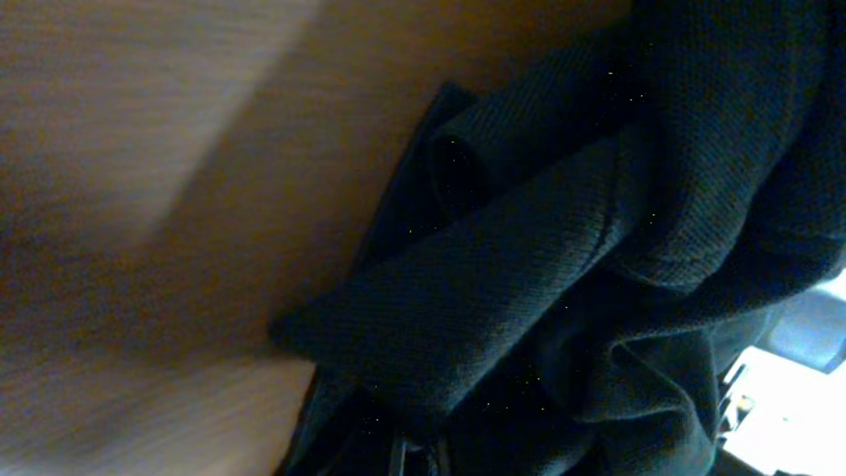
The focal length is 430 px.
TCP correction for the navy garment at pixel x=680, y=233 - Right by 0.044 m / up by 0.042 m
